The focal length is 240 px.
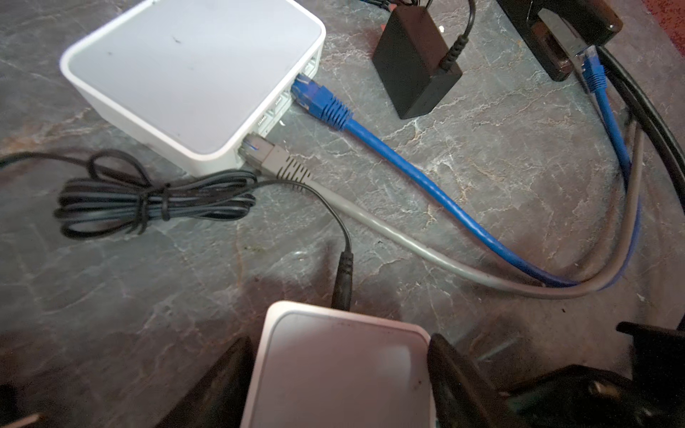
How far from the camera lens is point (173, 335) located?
9.4 cm

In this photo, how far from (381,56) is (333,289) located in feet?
0.46

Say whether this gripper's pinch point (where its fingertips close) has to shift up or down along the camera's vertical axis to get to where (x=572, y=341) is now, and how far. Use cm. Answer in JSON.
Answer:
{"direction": "down", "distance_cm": 2.3}

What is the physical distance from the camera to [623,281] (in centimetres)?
17.6

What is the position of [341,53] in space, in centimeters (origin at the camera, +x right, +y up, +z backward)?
(0.1, 10.1, -16.4)

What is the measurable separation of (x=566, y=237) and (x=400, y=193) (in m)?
0.13

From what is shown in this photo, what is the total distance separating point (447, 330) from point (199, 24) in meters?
0.19

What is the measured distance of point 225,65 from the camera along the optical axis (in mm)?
110

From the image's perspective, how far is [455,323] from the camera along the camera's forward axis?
0.13m

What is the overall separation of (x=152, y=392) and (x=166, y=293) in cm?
3.2

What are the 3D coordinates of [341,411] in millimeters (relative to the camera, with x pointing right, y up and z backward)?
(1, -62, -81)

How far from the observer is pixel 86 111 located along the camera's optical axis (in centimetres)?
10.9

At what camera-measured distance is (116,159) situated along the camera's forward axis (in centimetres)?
10.6

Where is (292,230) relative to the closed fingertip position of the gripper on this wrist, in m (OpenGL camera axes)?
(-0.022, 0.043, -0.025)

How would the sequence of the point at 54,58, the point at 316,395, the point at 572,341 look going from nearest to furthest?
the point at 316,395
the point at 54,58
the point at 572,341

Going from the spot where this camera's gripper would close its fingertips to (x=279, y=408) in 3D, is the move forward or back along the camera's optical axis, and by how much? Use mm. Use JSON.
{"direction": "back", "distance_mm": 18}

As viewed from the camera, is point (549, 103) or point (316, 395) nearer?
point (316, 395)

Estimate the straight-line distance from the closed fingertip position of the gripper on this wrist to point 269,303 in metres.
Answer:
0.04

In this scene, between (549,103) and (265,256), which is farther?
(549,103)

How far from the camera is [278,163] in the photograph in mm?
110

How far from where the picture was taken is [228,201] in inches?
4.19

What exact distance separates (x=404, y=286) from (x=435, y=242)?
3.2 cm

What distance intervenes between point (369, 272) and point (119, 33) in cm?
14.7

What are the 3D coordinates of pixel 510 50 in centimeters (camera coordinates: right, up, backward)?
(16.0, 14.2, -22.6)

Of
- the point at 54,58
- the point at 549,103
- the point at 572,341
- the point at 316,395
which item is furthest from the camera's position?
the point at 549,103

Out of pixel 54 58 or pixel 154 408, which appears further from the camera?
pixel 54 58

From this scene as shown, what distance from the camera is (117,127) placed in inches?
4.33
